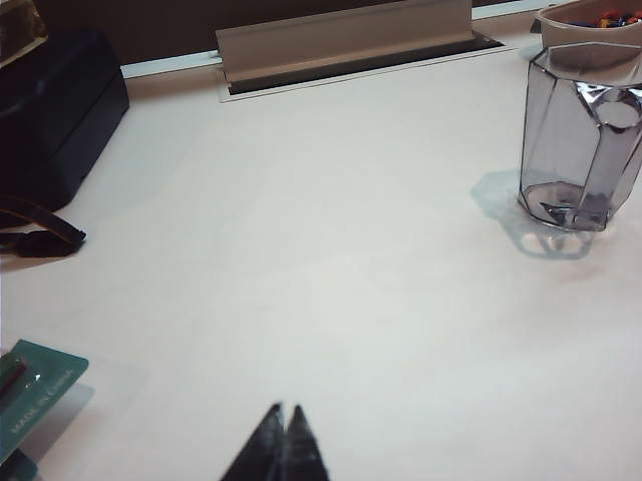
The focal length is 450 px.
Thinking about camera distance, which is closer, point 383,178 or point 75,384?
point 75,384

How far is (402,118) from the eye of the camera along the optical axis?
1.535ft

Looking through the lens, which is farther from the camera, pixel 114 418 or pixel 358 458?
pixel 114 418

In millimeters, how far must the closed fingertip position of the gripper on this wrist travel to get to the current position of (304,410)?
135

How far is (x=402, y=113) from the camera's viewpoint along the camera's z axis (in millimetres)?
477

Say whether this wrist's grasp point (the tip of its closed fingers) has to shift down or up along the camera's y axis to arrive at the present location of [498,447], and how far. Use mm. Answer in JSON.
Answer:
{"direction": "down", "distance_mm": 52}

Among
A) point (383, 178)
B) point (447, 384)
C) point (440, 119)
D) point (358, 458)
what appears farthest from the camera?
point (440, 119)

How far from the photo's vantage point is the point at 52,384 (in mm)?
218

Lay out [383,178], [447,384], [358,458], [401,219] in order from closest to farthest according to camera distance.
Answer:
[358,458]
[447,384]
[401,219]
[383,178]

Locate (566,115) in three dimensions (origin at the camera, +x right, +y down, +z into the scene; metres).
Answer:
(0.133, -0.071, 0.257)

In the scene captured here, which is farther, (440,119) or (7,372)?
(440,119)

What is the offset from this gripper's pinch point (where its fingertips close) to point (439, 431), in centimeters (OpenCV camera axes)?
(5.9, 4.8, 11.3)

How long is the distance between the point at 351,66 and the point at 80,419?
0.52 meters

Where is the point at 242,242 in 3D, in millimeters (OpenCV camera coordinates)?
(-63, 0, 330)

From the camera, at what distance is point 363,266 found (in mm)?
299

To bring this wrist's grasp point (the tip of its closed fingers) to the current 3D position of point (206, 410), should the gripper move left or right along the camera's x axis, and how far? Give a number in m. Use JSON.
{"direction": "left", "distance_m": 0.052}

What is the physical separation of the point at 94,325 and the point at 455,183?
276mm

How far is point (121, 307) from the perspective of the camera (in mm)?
289

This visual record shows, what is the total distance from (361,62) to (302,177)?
29.6 centimetres

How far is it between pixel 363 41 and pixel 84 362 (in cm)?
56.2

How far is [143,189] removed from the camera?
0.40m

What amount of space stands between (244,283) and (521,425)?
0.18 m

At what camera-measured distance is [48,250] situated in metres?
0.34

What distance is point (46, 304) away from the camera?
29.7 centimetres

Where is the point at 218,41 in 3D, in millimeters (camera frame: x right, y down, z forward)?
(-146, -263, 601)

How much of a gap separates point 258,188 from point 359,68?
29.5cm

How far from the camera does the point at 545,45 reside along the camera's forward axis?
54.3 centimetres
